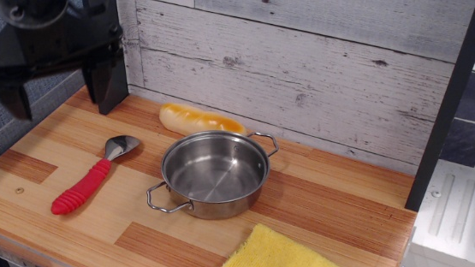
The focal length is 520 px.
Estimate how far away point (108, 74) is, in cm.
37.0
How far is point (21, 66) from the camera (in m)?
0.353
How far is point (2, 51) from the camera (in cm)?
33.4
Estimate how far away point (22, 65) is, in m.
0.335
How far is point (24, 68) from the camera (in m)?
0.353
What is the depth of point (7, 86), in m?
0.344
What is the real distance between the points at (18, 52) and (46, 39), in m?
0.028
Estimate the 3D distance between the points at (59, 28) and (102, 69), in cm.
5.2
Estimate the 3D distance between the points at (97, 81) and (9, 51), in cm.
6.3
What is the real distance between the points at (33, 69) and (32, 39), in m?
0.040
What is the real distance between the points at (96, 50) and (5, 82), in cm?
6.4
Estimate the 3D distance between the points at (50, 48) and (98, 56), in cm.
4.0
